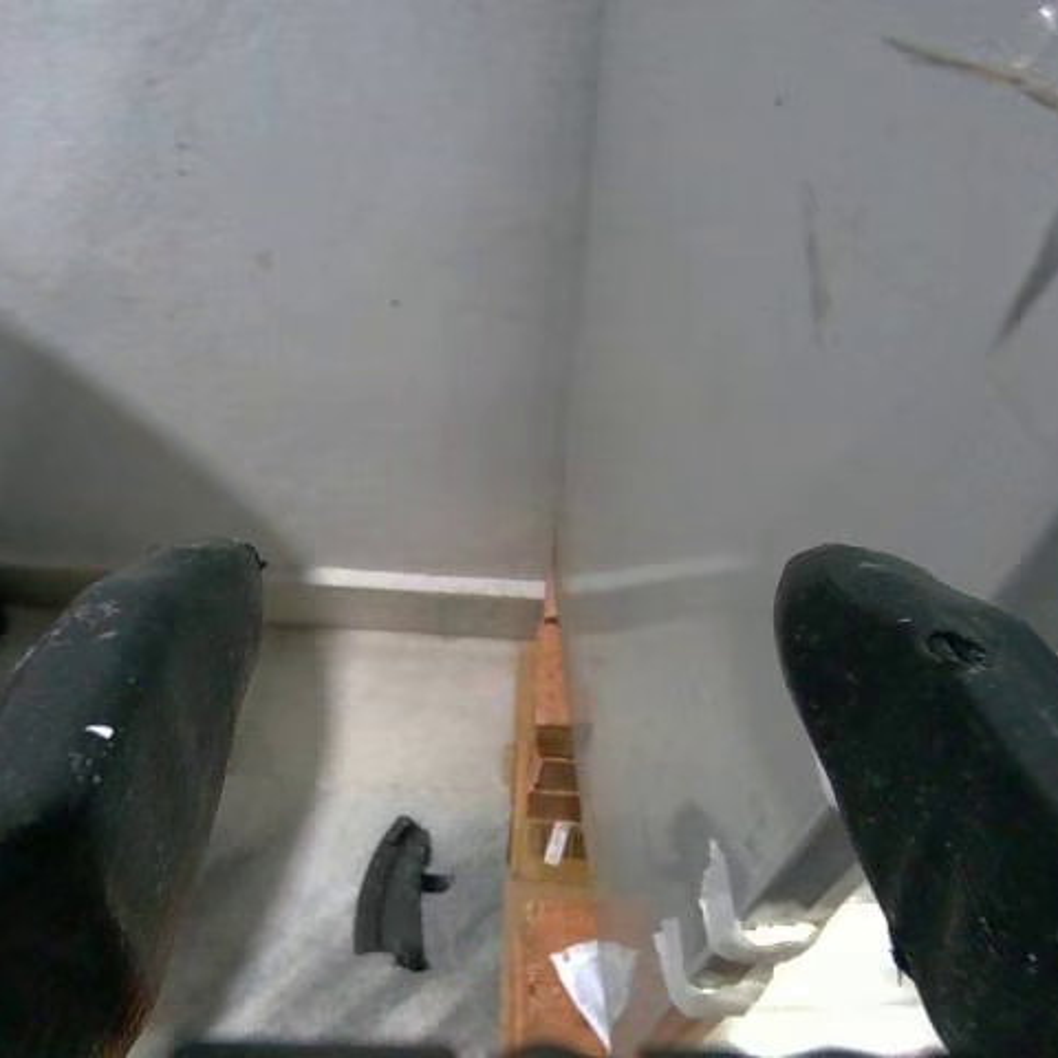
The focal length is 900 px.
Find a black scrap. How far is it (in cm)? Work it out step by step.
Pixel: (393, 893)
Edges: (387, 952), (422, 825)
Span in the image = sqrt((422 - 387)**2 + (952 - 825)**2) = 132 px
True span ~ 10.9 cm
Depth = focal length * true span / span in the image = 900 * 10.9 / 132 = 74.3 cm
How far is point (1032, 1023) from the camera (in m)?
0.063
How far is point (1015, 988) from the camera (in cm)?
6.3
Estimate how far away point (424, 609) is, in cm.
89.3
